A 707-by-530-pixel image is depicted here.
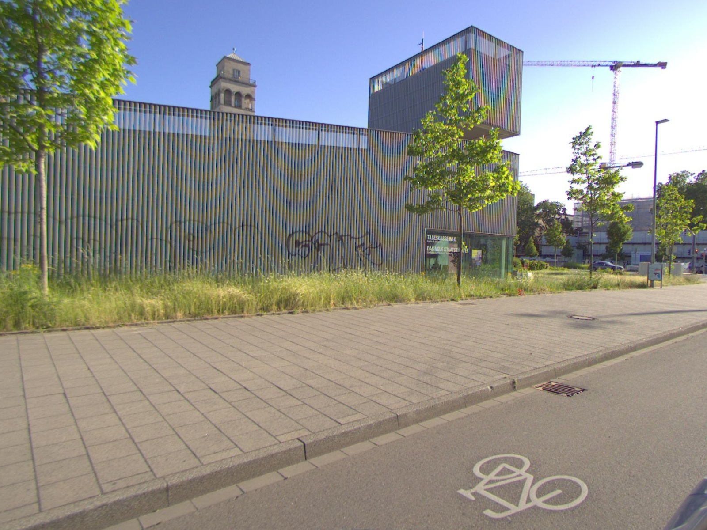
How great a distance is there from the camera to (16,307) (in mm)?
6942

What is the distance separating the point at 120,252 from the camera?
47.8 ft

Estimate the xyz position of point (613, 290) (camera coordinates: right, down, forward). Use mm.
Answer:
(11044, 1038, 18314)

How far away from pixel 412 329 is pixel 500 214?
19216mm

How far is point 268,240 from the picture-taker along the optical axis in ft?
57.2

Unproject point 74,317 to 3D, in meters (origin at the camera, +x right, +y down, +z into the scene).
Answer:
(-4.59, 0.84, 7.37)

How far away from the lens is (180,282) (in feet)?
29.8

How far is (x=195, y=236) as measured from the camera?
15.8 m

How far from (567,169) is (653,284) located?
24.9 ft

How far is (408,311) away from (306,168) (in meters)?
10.0

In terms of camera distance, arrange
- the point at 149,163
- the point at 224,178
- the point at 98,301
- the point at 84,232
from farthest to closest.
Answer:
the point at 224,178
the point at 149,163
the point at 84,232
the point at 98,301

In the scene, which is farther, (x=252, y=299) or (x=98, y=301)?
(x=252, y=299)

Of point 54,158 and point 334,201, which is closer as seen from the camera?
point 54,158

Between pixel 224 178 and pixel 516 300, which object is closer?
pixel 516 300

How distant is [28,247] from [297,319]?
32.1 ft

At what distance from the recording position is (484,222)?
24516 millimetres

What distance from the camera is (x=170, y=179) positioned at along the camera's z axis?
15353 mm

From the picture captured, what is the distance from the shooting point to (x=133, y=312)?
7.75 meters

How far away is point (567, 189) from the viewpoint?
2357 cm

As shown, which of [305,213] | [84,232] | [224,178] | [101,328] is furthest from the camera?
[305,213]

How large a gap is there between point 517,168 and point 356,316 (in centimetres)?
2057

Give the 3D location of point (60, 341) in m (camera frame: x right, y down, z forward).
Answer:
(-4.06, 1.02, 6.21)

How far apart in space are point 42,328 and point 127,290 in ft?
8.49
